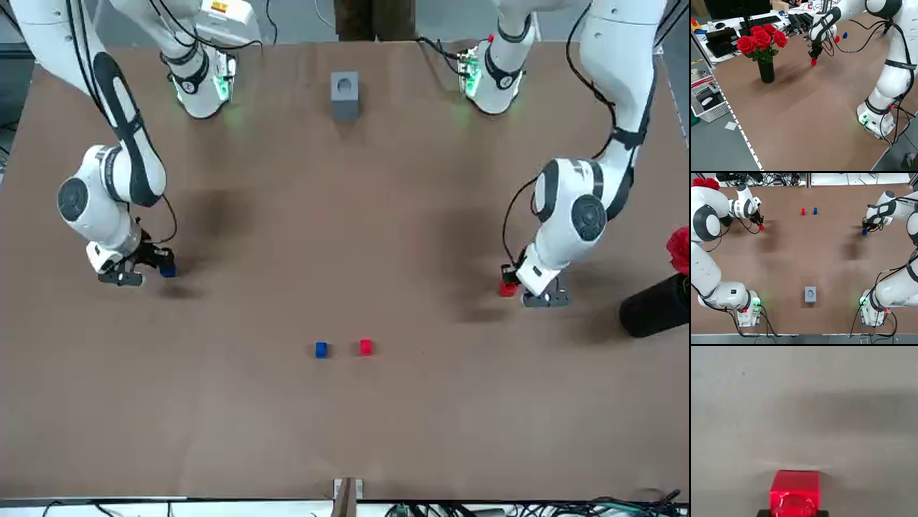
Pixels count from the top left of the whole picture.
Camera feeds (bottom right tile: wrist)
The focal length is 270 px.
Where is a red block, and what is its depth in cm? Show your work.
Pixel: (794, 488)
Endpoints: (770, 509), (818, 509)
Size in pixels = 818 - 770 = 48 px
Physical size ~ 2.7 cm
Depth = focal length * physical size / size in pixels = 270 * 2.7 / 48 = 15.2 cm
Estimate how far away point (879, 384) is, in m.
0.18
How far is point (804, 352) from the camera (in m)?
0.18
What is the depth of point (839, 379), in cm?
18.1
